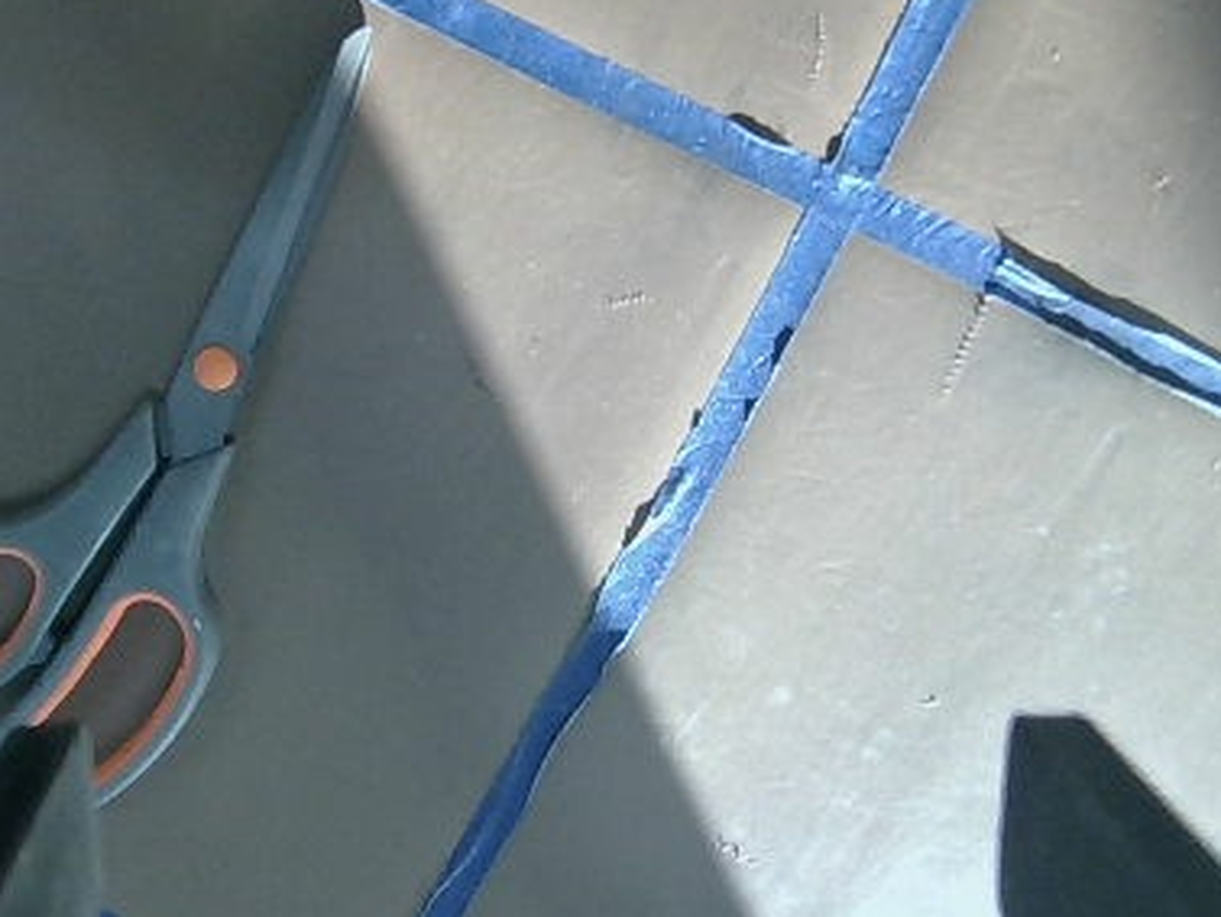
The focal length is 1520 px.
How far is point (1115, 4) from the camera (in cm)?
30.3
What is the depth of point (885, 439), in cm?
32.9
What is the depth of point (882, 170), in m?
0.316
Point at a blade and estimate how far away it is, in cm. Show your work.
Pixel: (293, 199)
Edges: (180, 457), (358, 30)
Span in pixels = √((358 - 180)² + (457 - 30)²) = 463 px
Real span ≈ 10.3 cm
Distance from the camera = focal length · real span / span in pixels = 1520 · 10.3 / 463 = 33.8 cm
